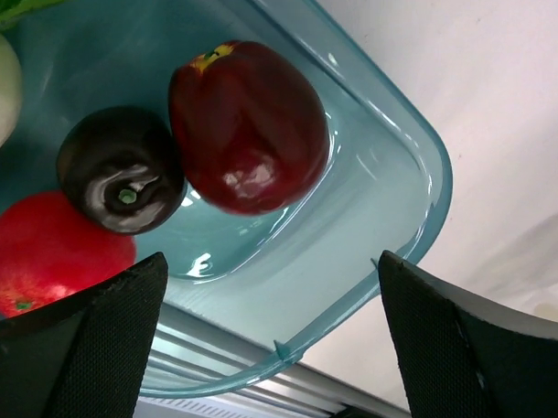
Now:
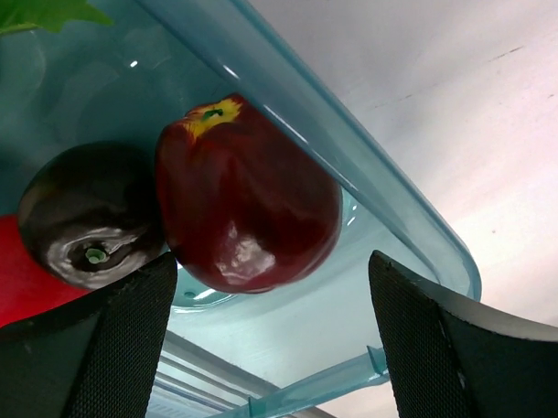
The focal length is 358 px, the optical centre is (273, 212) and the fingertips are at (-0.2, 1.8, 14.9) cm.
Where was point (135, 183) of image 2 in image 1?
[152, 130]
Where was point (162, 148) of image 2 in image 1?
[174, 91]
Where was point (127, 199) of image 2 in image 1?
[147, 144]
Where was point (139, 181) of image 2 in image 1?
[155, 129]
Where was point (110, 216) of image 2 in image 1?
[135, 156]
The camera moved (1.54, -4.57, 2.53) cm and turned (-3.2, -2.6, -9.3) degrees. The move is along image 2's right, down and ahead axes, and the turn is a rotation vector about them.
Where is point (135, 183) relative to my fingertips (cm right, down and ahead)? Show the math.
In image 1: (152, 130)
Lens distortion: small
With the camera's turn undone = (152, 130) rotated by (3.2, 2.6, 9.3) degrees = (184, 93)
Parallax in y = 93 - 183 = -90 px
Pixels from centre = 93 - 212 = -119 px
Depth = (focal length * move down - pixels from centre * move ahead) / parallax = (358 * (-4.57) - (-119) * 2.53) / (-90) = (-1636.06 - (-301.07)) / (-90) = -1334.99 / (-90) = 14.8 cm
Right of the camera = (x - centre x) * depth / focal length = (135 - 273) * 14.8 / 358 = -5.7 cm
Down from the camera = (y - centre y) * depth / focal length = (183 - 212) * 14.8 / 358 = -1.2 cm
Offset = (right, down, depth) - fingertips = (-5.7, -1.2, 14.8) - (-0.2, 1.8, 14.9) = (-5.5, -3.0, -0.1) cm
Between the fingers? no
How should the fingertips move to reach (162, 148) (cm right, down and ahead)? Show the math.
In image 1: (174, 91)
Lens distortion: small
With the camera's turn undone = (174, 91) rotated by (3.2, 2.6, 9.3) degrees = (212, 56)
Parallax in y = 56 - 148 = -92 px
Pixels from centre = 56 - 212 = -156 px
Depth = (focal length * move down - pixels from centre * move ahead) / parallax = (358 * (-4.57) - (-156) * 2.53) / (-92) = (-1636.06 - (-394.68)) / (-92) = -1241.38 / (-92) = 13.5 cm
Right of the camera = (x - centre x) * depth / focal length = (162 - 273) * 13.5 / 358 = -4.2 cm
Down from the camera = (y - centre y) * depth / focal length = (148 - 212) * 13.5 / 358 = -2.4 cm
Offset = (right, down, depth) - fingertips = (-4.2, -2.4, 13.5) - (-0.2, 1.8, 14.9) = (-4.0, -4.2, -1.4) cm
Between the fingers? no
